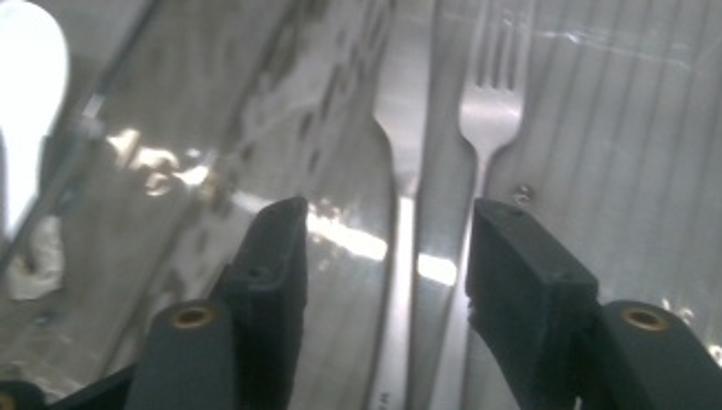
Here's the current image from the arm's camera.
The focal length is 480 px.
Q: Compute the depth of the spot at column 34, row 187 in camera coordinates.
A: About 18.7 cm
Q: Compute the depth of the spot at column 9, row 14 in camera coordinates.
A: About 20.6 cm
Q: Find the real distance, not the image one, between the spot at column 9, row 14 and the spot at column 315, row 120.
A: About 14.6 cm
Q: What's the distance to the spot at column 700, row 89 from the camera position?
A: About 18.7 cm
